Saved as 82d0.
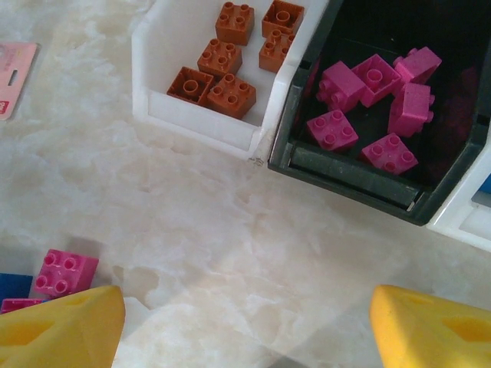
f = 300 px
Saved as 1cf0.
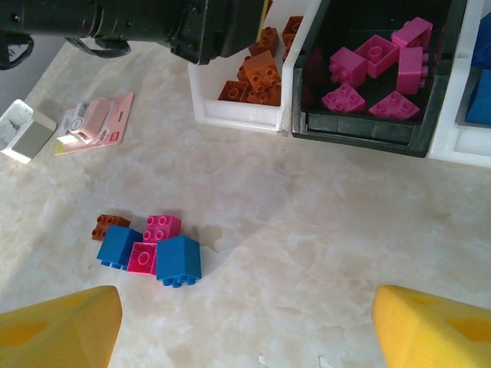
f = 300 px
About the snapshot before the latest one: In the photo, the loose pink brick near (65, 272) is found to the left of the gripper.
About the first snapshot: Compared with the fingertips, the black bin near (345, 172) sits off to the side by 7.1cm right.
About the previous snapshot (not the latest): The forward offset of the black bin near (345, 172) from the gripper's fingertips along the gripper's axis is 12.8cm.
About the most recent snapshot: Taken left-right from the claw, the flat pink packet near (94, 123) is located 22.4cm left.
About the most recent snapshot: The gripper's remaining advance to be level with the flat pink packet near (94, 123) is 37.6cm.
